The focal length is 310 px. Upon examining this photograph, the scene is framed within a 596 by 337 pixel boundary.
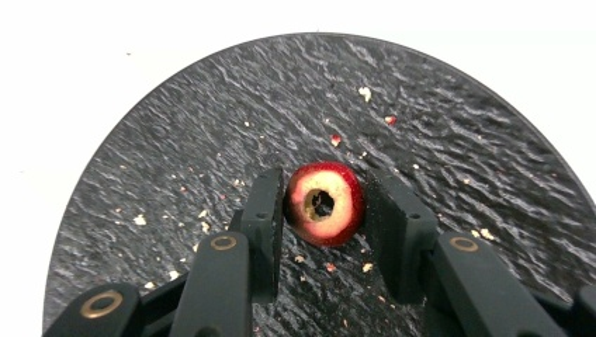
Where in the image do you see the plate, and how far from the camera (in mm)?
(211,120), 132 mm

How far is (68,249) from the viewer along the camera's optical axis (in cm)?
13.2

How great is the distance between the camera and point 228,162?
0.435ft

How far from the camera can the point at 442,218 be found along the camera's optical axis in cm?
11.0

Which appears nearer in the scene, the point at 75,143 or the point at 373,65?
the point at 373,65

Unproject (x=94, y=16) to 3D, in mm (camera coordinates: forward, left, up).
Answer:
(179, 119, 90)

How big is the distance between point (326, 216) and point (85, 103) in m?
0.154

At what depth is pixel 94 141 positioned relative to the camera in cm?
16.5

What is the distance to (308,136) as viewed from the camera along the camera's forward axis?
0.412 ft

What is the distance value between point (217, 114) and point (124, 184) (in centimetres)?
5.2

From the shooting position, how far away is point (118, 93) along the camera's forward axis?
0.166 m

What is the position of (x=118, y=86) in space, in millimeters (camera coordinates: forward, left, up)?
(167, 98, 45)

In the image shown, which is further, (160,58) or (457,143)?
(160,58)

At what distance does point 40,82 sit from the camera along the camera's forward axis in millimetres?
180

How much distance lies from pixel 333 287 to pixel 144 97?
11.3 centimetres

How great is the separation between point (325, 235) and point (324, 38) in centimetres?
7.6

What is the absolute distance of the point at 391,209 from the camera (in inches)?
3.08

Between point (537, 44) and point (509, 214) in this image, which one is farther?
point (537, 44)
